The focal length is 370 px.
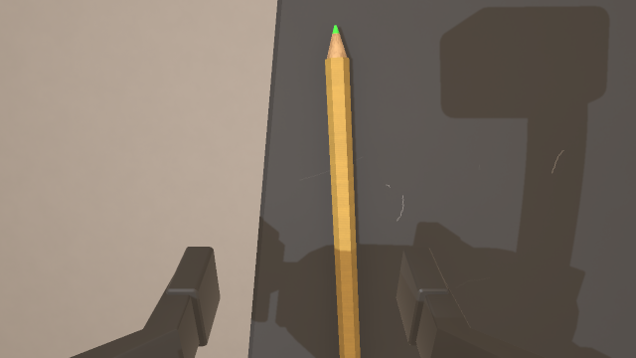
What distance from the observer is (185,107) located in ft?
3.352

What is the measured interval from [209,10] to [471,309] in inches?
40.10

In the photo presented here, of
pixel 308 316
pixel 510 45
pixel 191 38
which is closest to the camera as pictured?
pixel 510 45

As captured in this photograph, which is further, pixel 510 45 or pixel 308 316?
pixel 308 316

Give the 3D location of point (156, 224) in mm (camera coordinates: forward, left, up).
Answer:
(1093, 471, -132)

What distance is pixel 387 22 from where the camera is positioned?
0.402ft

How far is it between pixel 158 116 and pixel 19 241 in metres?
0.593

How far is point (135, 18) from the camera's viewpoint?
3.229 ft

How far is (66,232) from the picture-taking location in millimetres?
1115

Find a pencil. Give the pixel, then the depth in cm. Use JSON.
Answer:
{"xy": [343, 195], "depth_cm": 12.7}

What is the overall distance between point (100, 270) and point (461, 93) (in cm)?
126.7

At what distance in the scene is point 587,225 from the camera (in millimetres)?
131

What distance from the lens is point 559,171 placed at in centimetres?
12.8

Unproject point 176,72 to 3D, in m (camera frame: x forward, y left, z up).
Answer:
(1.005, 0.380, 0.286)

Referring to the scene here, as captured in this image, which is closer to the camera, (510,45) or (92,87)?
(510,45)

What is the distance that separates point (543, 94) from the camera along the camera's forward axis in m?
0.124

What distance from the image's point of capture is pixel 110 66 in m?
1.012

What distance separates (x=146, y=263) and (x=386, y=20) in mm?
1170
